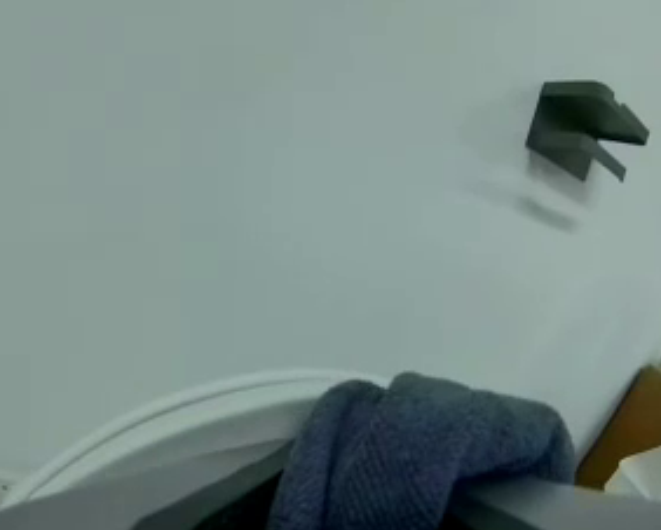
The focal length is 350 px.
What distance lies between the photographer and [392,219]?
42.2cm

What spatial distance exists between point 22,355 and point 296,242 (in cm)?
34.9

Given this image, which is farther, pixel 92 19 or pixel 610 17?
pixel 610 17

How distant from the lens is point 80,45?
0.255m

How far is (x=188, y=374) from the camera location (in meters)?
0.402

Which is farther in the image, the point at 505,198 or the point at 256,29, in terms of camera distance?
the point at 505,198

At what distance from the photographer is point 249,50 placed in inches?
12.16

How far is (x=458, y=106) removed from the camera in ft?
1.313

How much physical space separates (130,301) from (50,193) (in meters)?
0.138

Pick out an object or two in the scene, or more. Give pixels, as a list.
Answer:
- seat [179,409]
- cloth [390,465]

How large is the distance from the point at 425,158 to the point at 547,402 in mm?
669

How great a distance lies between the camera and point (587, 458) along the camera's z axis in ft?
3.120

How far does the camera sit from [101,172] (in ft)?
0.988

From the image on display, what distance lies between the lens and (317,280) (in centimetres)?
41.7

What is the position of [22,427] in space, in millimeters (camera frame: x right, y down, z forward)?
(-400, 210, 347)

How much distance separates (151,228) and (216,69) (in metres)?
0.170

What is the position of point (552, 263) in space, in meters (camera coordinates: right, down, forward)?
(0.384, -0.003, 0.556)

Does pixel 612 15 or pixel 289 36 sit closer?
pixel 289 36
